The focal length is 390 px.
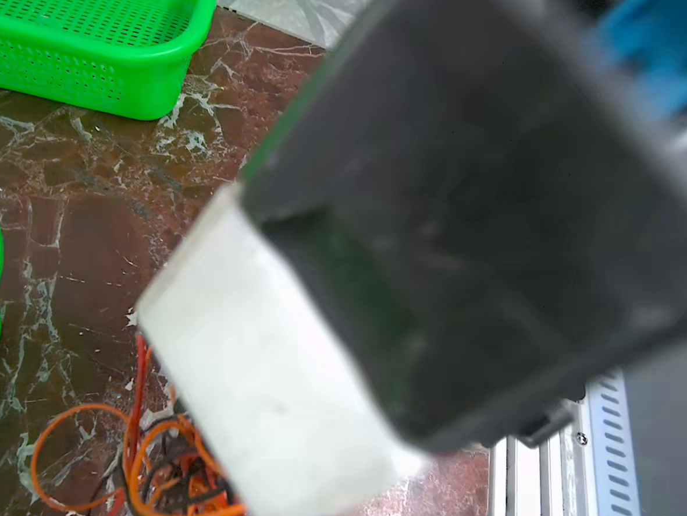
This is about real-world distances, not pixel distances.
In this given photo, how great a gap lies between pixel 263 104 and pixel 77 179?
211mm

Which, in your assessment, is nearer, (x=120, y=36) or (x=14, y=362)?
(x=14, y=362)

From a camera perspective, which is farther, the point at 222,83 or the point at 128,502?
the point at 222,83

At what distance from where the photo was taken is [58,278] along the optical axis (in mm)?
288

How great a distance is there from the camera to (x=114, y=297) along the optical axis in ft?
0.97

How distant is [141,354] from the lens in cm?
26.9

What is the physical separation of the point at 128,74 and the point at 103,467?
29.0 cm

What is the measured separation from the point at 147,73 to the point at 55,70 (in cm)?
8.3

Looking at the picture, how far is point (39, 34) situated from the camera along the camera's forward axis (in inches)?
10.82

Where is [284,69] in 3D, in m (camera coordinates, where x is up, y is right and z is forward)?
(0.214, -0.076, 0.486)

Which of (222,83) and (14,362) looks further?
(222,83)

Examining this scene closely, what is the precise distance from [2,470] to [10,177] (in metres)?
0.23

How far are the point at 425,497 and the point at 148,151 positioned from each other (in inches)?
14.84

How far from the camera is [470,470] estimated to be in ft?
1.04

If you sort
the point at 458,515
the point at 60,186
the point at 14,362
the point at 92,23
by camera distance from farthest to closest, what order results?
the point at 92,23 > the point at 60,186 > the point at 458,515 > the point at 14,362

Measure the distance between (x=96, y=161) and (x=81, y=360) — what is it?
0.18 metres

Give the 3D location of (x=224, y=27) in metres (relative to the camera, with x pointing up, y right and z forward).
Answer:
(0.268, -0.152, 0.491)

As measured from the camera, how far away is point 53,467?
23.1 cm

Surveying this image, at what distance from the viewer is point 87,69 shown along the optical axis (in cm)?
31.7

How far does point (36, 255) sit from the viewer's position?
11.44 inches

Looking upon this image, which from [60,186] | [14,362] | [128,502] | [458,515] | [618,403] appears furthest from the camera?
[618,403]

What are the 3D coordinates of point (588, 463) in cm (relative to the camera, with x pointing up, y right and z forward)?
(-16.4, 20.4, 35.0)

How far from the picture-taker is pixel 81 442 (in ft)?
0.79
